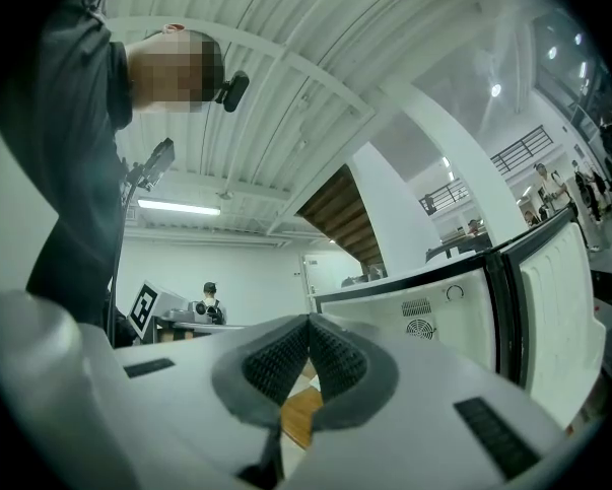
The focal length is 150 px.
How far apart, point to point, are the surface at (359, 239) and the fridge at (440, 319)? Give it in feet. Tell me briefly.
Straight line: 9.7 feet.
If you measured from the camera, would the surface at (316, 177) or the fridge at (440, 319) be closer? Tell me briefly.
The fridge at (440, 319) is closest.
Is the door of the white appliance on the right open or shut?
The door is open.
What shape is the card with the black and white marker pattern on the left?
Square
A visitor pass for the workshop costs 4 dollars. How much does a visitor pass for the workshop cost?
A visitor pass costs 4 dollars.
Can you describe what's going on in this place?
A gripper with dark textured fingers points into a bright indoor space with a white beamed ceiling. A person in dark clothing stands close by on the left, and a white appliance with a black trim is on the right. More people can be seen in the background, along with the underside of a wooden staircase.
